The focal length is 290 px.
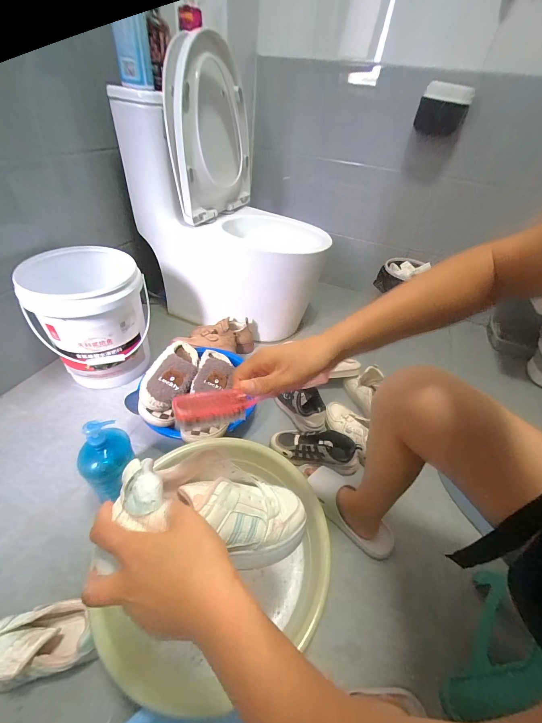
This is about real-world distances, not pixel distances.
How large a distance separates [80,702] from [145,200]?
1.190 m

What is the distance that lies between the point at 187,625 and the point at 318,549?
1.321 ft

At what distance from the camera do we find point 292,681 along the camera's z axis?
17.5 cm

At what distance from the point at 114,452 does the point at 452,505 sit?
0.817 meters

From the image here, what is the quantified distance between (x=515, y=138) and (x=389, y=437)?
112.6cm

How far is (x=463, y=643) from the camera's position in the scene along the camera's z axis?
0.562m

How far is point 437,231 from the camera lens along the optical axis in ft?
3.948

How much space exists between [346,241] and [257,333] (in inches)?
23.40

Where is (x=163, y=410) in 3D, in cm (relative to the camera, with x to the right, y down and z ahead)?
(-27.2, 12.3, 74.2)

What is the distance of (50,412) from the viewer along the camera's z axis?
33.45 inches

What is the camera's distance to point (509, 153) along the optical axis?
3.179 ft

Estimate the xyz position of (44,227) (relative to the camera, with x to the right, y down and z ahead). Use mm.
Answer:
(-827, -490, 1073)

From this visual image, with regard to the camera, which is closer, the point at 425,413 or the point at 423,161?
the point at 425,413

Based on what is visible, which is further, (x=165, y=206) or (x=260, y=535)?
(x=165, y=206)

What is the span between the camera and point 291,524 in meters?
0.363

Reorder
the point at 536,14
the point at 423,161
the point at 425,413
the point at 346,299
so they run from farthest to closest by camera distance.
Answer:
the point at 346,299
the point at 423,161
the point at 536,14
the point at 425,413

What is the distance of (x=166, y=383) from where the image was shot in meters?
0.759

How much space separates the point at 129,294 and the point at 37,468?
492 mm

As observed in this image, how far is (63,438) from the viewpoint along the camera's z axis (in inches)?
31.20

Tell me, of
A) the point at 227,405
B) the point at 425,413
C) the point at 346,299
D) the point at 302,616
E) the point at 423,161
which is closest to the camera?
the point at 227,405

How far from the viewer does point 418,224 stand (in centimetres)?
119.9

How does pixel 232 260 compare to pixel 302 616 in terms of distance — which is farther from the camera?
pixel 232 260

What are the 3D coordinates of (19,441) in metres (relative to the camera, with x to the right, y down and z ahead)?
(-0.666, 0.212, 0.778)
